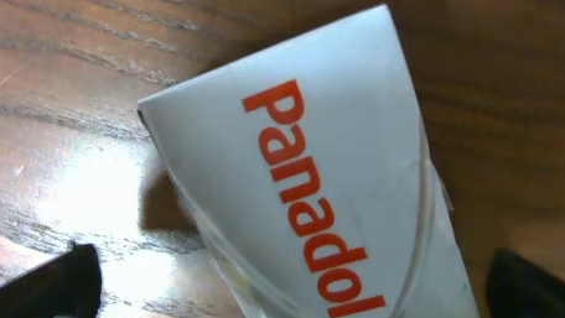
i need the depth for the point at column 467, row 172
Give it in centimetres. Number only. -> 10.2
In this picture, how far from the camera is the point at column 554, row 89 (centimetres)? Number only. -> 9.5
What is the distance between the camera and the point at column 441, row 300 (centimetres)? Number only. -> 8.9
Tell me the distance from the viewpoint to the point at column 87, row 22. Give it in centimetres. Number only. -> 9.8
I want to know how far the point at column 408, row 261 is from the camera. Give it in centimetres. Number only. -> 8.6
